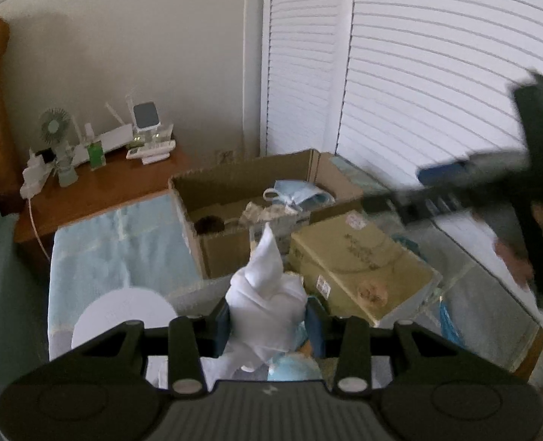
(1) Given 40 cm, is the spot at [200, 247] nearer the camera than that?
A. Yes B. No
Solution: A
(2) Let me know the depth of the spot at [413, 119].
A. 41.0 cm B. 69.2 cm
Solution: A
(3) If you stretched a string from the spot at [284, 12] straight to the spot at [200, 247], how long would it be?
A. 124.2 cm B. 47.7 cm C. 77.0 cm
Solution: C
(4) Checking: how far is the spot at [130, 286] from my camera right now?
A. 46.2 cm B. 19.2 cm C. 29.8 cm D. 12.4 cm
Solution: C
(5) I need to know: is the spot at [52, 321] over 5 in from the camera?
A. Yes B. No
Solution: A
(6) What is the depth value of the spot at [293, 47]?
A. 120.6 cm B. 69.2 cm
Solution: B
